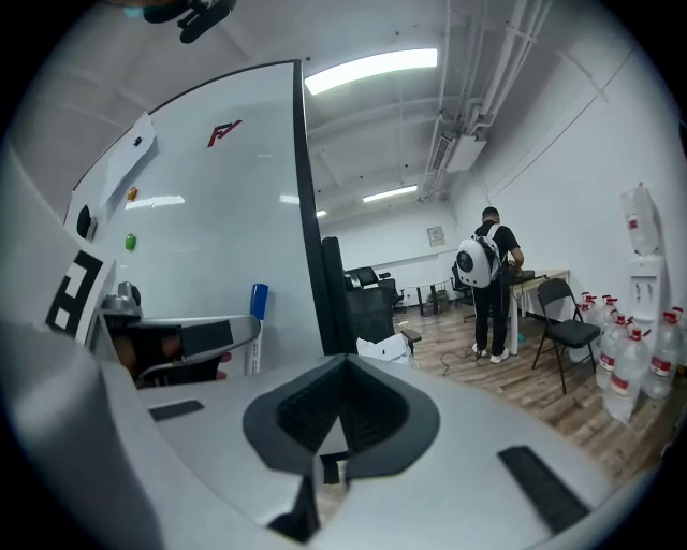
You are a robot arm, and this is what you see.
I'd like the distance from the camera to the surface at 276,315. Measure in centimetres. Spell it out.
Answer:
nineteen centimetres
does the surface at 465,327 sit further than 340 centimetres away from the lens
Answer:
no
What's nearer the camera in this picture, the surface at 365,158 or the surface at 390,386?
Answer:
the surface at 390,386
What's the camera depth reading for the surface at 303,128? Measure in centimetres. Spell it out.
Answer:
twenty-two centimetres
